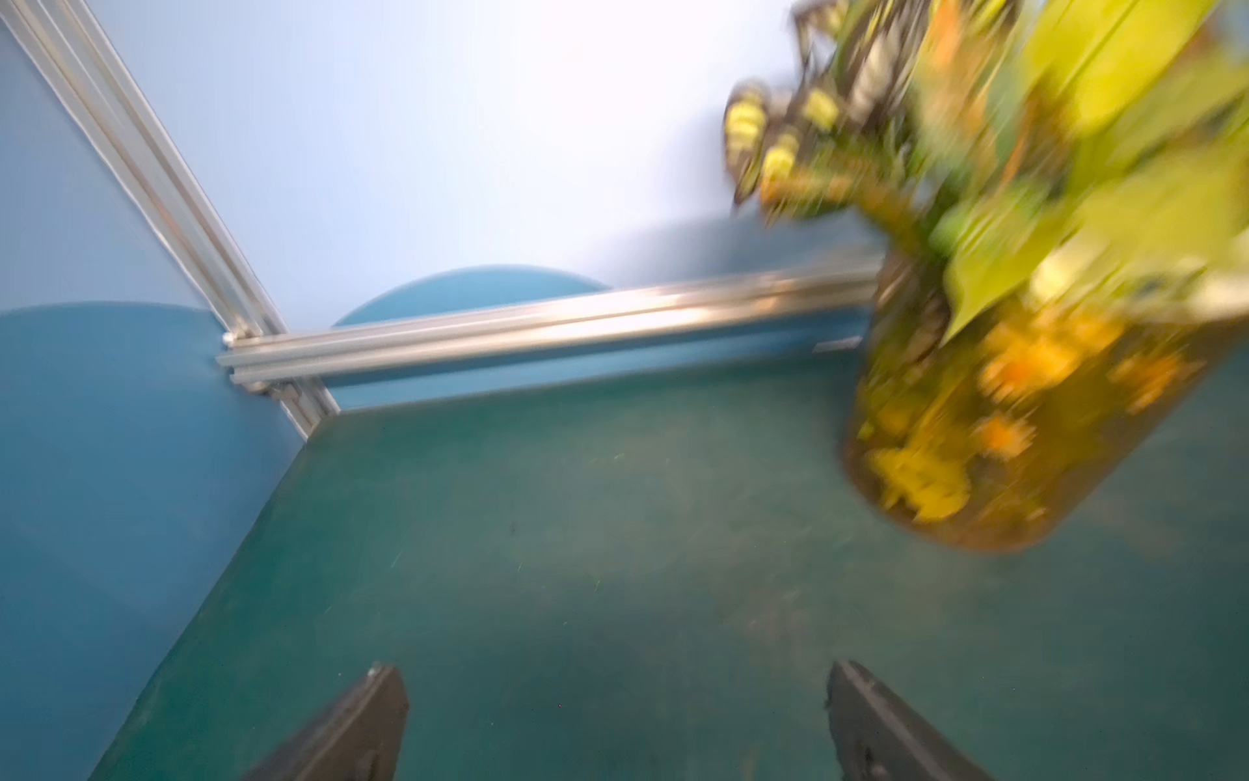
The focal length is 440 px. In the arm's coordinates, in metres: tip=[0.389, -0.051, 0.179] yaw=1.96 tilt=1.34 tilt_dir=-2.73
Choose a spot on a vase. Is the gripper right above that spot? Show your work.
Vase: pixel (999, 418)
Where the gripper would land: below the image
Offset right in the image ≈ 0.194 m
Offset up in the image ≈ 0.133 m
Image right, in the arm's axes = (cos(yaw), sin(yaw)) = (cos(1.96), sin(1.96)) = (-0.379, 0.925)
Image up, in the arm's axes = (-sin(yaw), cos(yaw)) = (-0.925, -0.379)
Move = offset right * image right + offset up * image up = 0.194 * (-0.379, 0.925) + 0.133 * (-0.925, -0.379) = (-0.197, 0.129) m
Target = tip + move = (0.389, -0.051) + (-0.197, 0.129) = (0.192, 0.078) m
Distance to move = sqrt((-0.197)^2 + 0.129^2) = 0.235 m
Lined up (within 0.02 m)? 0.235 >= 0.02, so no
